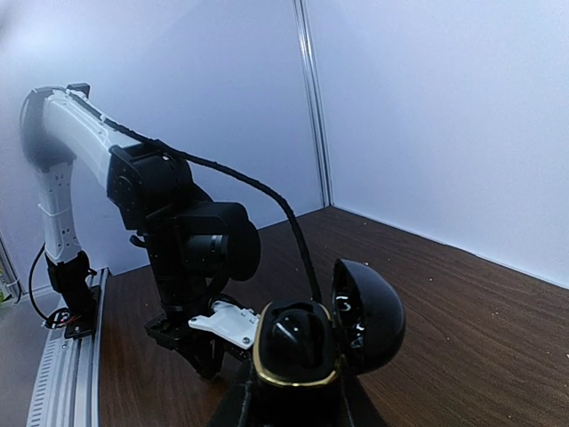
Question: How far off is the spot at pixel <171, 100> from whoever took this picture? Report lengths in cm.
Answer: 72.2cm

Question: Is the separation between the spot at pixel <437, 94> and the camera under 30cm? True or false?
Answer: False

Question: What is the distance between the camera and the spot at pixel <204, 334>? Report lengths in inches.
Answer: 12.0in

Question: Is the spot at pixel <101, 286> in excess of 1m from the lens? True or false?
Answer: False

